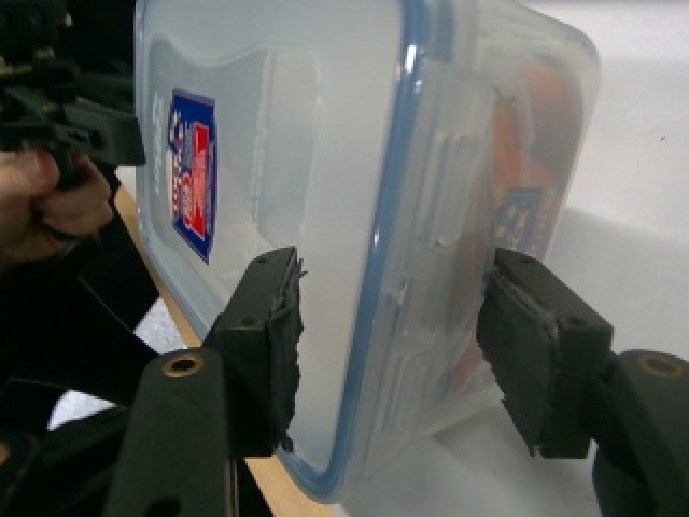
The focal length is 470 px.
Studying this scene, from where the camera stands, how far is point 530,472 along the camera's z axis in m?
0.14

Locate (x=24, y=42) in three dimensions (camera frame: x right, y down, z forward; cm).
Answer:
(-17.1, -11.6, 25.1)

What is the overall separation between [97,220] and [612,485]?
0.32 metres

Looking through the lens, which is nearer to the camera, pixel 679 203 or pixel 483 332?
pixel 483 332

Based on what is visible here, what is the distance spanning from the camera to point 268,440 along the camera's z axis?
0.249 ft

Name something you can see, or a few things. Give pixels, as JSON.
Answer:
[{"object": "container", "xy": [326, 162]}]

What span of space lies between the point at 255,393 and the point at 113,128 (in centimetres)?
17.9

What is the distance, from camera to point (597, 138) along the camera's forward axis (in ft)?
0.55

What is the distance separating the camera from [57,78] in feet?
0.84

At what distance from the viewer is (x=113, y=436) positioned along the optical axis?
0.06 m

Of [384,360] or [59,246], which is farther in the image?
[59,246]

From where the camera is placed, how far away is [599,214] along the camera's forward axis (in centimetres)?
15.7

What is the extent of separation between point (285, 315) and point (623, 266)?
0.12 m

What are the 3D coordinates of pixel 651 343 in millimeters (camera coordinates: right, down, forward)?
(87, 24, 131)

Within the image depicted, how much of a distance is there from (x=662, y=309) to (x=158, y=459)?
0.457ft

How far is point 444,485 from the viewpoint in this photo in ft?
0.49

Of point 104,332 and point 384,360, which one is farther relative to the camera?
point 104,332

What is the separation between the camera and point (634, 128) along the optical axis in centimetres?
16.2
